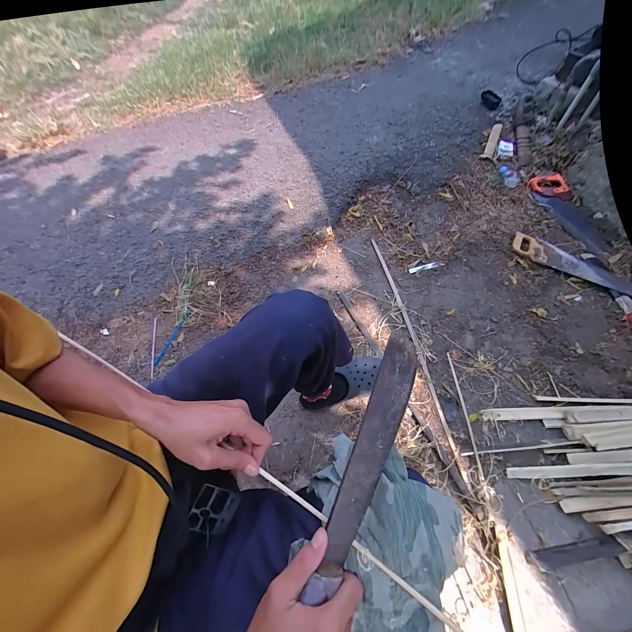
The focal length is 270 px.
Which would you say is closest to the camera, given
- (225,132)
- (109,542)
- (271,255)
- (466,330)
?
(109,542)

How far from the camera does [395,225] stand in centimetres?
119.9

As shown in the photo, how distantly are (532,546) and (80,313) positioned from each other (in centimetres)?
161.2

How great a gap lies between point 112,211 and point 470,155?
1.726m

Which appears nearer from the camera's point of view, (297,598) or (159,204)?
(297,598)

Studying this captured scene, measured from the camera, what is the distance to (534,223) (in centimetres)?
115.2

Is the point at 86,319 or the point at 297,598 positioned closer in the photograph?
the point at 297,598

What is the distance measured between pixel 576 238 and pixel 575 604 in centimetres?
118.6

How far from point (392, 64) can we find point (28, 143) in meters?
2.457

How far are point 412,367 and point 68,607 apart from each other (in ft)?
1.282

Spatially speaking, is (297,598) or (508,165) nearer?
(297,598)

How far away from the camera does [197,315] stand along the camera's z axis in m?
1.018

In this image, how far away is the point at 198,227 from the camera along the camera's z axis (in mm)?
1191

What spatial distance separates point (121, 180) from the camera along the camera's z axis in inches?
54.45

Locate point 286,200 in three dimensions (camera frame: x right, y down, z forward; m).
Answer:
(-0.135, -0.518, 1.209)

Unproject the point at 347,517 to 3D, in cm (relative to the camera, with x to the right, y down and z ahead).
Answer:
(3.3, 21.6, 28.8)

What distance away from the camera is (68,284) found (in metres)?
1.094

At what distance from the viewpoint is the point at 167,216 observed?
123.8 cm

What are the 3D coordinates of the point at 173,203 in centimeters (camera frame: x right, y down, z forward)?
(-67.7, -53.6, 127.6)

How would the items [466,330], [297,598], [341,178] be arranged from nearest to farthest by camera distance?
[297,598]
[466,330]
[341,178]

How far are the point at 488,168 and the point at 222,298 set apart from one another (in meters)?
1.355

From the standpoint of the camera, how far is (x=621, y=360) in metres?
0.879

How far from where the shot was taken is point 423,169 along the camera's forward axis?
50.58 inches
